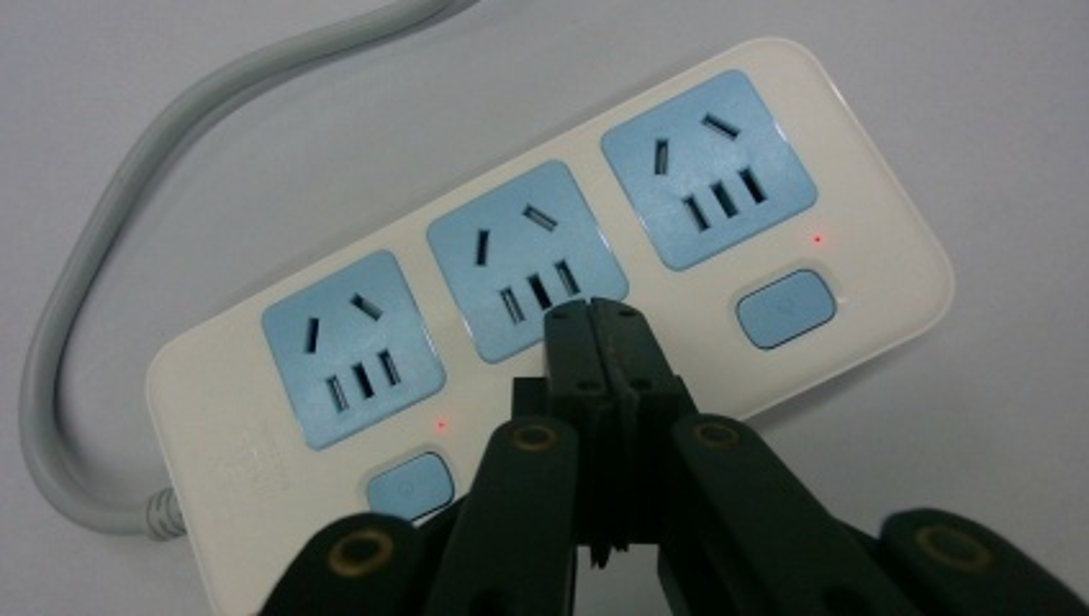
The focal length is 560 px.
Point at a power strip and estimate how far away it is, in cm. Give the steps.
Position in the image: (712, 209)
Opposite edges: (185, 511), (883, 162)
Apparent size = √((883 − 185)² + (511 − 162)²) = 780 px
True size ≈ 16.5 cm
Depth = focal length × true size ÷ apparent size = 560 × 16.5 ÷ 780 = 11.8 cm
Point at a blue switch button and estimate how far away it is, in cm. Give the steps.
Position in the image: (787, 309)
Opposite edges: (743, 330), (828, 287)
Apparent size = √((828 − 743)² + (330 − 287)²) = 95 px
True size ≈ 1.9 cm
Depth = focal length × true size ÷ apparent size = 560 × 1.9 ÷ 95 = 11.2 cm
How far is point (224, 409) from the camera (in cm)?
12.3
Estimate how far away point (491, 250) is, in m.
0.119
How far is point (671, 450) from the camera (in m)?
0.070
